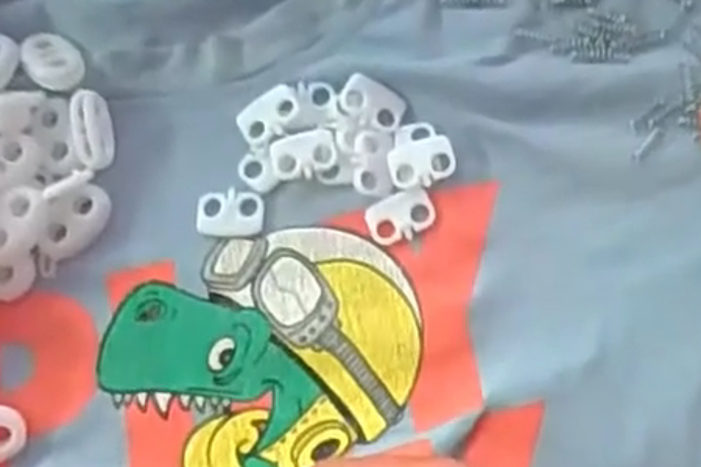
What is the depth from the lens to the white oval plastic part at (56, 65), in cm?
28.6
